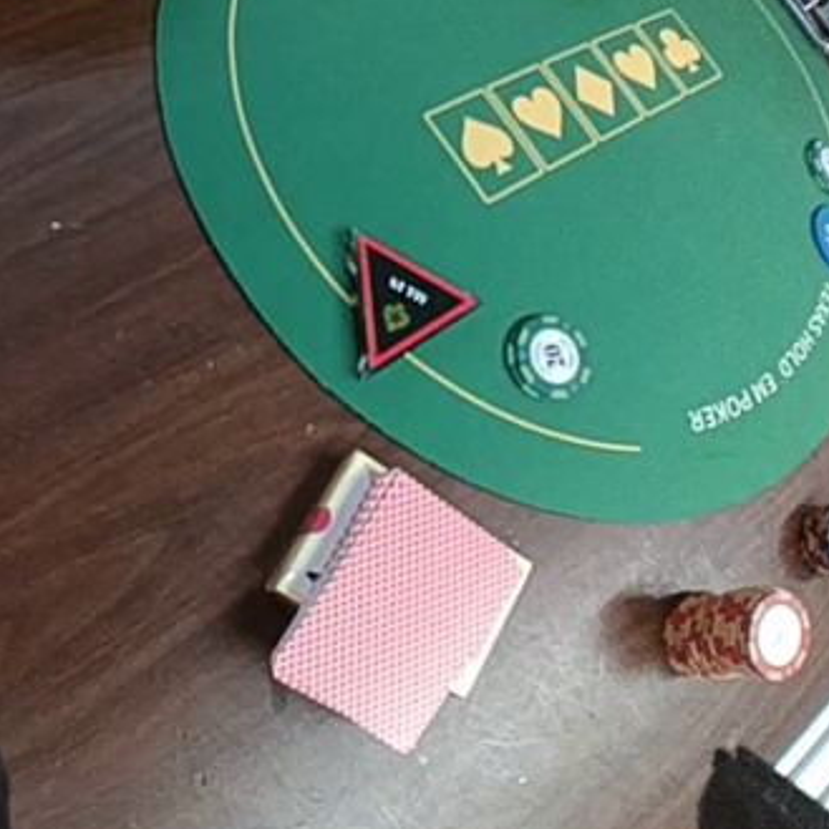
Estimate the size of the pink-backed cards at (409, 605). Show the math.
Real size ~ 9.0 cm
Opposite edges: (342, 716), (465, 516)
Size in the image = sqrt((465 - 342)**2 + (716 - 516)**2) = 235 px
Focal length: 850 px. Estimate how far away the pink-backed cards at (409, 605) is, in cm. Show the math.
Depth = focal length * real size / size in the image = 850 * 9.0 / 235 = 32.6 cm
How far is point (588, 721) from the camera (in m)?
0.35
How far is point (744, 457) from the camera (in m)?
0.42
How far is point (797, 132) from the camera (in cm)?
50.2
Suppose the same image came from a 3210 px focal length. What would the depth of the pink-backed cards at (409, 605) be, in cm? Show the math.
Depth = focal length * real size / size in the image = 3210 * 9.0 / 235 = 122.9 cm
